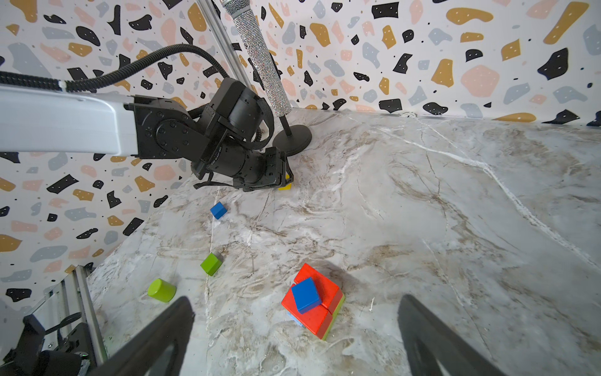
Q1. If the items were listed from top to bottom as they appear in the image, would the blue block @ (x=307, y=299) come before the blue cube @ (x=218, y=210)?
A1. no

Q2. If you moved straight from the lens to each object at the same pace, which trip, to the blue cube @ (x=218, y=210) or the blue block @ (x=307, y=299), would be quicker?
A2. the blue block

